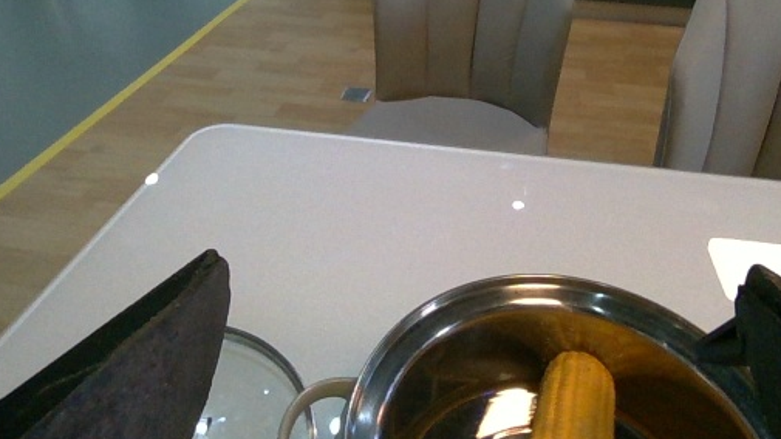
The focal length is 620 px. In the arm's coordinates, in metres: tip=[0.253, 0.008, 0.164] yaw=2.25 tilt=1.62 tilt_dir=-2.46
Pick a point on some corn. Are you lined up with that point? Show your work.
Corn: at (566, 433)
Where the gripper would land if lowered straight down: below the picture
Gap right in the picture ≈ 0.077 m
Gap up in the picture ≈ 0.150 m
Picture right, in the arm's axes = (cos(yaw), sin(yaw)) = (cos(2.25), sin(2.25)) = (-0.628, 0.778)
Picture up, in the arm's axes = (-sin(yaw), cos(yaw)) = (-0.778, -0.628)
Move = gap right * picture right + gap up * picture up = 0.077 * (-0.628, 0.778) + 0.150 * (-0.778, -0.628) = (-0.165, -0.034) m
Goal = tip + move = (0.253, 0.008) + (-0.165, -0.034) = (0.088, -0.026) m
Length of the move = sqrt((-0.165)^2 + (-0.034)^2) = 0.168 m
Lined up (within 0.02 m)? 0.168 >= 0.02, so no
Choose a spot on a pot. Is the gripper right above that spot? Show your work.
Pot: at (395, 388)
Where the gripper would land if lowered straight down: below the picture
Gap right in the picture ≈ -0.019 m
Gap up in the picture ≈ 0.163 m
Picture right, in the arm's axes = (cos(yaw), sin(yaw)) = (cos(2.25), sin(2.25)) = (-0.628, 0.778)
Picture up, in the arm's axes = (-sin(yaw), cos(yaw)) = (-0.778, -0.628)
Move = gap right * picture right + gap up * picture up = -0.019 * (-0.628, 0.778) + 0.163 * (-0.778, -0.628) = (-0.115, -0.117) m
Goal = tip + move = (0.253, 0.008) + (-0.115, -0.117) = (0.138, -0.109) m
Length of the move = sqrt((-0.115)^2 + (-0.117)^2) = 0.164 m
Lined up (within 0.02 m)? 0.164 >= 0.02, so no
